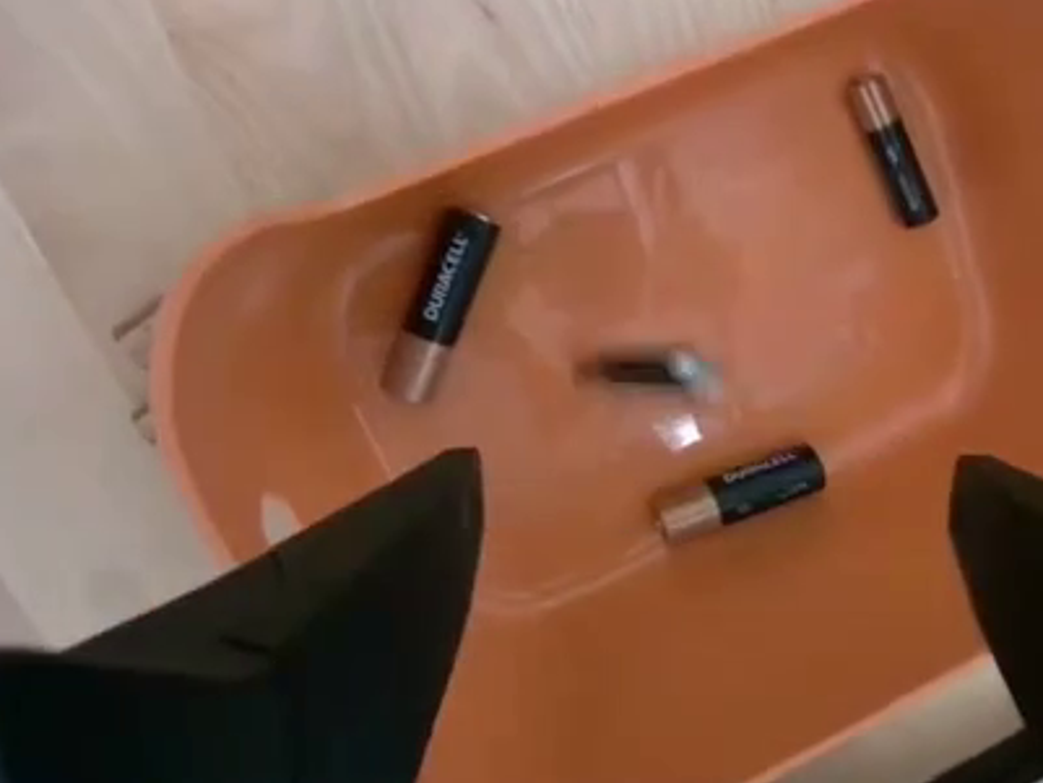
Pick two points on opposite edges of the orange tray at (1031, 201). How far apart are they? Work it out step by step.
True size ≈ 15.9 cm
Edges: (622, 93), (879, 713)
Apparent size = √((879 - 622)² + (713 - 93)²) = 671 px
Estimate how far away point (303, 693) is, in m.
0.06
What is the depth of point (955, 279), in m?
0.25
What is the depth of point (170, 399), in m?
0.15
